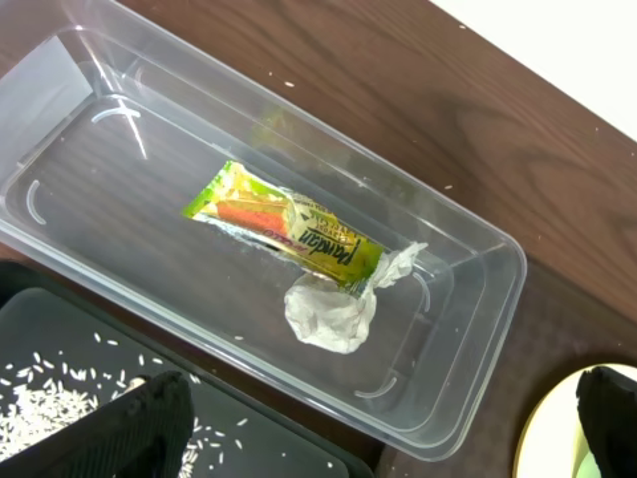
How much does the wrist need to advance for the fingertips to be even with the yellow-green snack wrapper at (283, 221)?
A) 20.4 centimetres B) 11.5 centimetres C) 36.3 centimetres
A) 20.4 centimetres
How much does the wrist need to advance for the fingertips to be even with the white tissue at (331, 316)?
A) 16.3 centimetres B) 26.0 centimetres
A) 16.3 centimetres
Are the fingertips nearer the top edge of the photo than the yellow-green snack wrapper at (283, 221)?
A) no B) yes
A) no
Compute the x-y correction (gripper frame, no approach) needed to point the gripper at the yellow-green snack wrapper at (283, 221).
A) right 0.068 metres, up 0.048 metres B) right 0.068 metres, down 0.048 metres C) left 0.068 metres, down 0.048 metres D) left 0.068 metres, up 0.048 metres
C) left 0.068 metres, down 0.048 metres
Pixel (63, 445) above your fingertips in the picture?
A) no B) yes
A) no
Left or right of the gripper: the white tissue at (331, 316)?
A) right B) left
B) left
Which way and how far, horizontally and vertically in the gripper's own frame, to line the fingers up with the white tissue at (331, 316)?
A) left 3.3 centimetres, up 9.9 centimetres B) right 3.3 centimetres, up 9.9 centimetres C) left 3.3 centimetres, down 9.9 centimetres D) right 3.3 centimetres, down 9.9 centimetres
C) left 3.3 centimetres, down 9.9 centimetres
